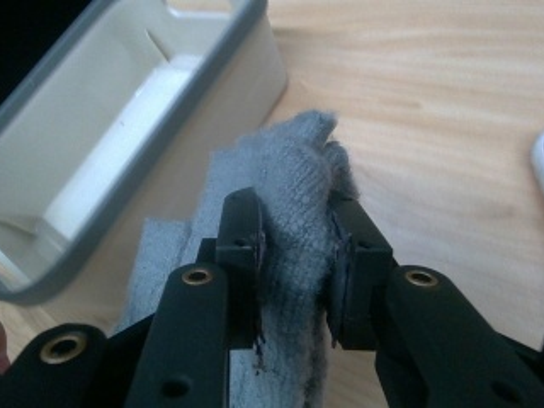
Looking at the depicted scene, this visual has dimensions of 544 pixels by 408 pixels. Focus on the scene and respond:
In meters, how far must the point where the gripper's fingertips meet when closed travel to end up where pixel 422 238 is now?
0.13

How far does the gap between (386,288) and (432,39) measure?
0.27m

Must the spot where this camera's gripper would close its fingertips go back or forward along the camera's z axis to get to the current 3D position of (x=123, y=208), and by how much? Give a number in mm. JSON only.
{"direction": "forward", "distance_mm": 93}

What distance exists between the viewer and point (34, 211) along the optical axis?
0.34 m

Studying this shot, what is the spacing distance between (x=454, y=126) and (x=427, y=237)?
80mm

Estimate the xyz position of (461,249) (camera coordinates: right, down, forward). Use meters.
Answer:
(0.103, 0.025, 0.207)

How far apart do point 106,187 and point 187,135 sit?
14.8 cm

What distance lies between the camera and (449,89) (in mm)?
259

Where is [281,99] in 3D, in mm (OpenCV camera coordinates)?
(7, -88, 312)

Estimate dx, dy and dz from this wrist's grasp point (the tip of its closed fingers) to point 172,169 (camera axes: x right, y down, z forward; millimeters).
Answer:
(-66, -29, 119)

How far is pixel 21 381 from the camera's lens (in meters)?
0.05

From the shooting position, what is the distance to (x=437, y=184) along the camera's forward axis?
229 mm

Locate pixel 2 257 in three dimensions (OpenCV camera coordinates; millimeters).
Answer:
(-200, 40, 260)

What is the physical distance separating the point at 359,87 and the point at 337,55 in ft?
0.15

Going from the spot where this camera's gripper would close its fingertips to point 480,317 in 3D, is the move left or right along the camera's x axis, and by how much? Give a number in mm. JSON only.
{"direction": "right", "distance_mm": 32}

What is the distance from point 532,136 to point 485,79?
5.4 centimetres

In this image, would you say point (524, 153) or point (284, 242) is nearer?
point (284, 242)

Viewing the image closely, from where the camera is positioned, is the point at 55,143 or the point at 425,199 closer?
the point at 425,199

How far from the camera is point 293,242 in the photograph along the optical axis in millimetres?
89

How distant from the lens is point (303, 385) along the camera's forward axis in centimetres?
9.6

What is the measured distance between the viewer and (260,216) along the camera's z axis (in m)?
0.09

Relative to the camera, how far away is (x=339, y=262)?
0.275 feet

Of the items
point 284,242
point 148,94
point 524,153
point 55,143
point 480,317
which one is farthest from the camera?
point 148,94

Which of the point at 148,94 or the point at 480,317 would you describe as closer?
the point at 480,317

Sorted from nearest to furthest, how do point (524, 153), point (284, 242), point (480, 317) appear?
point (480, 317), point (284, 242), point (524, 153)

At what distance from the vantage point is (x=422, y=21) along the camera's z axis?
11.77 inches

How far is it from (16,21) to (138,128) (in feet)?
1.32
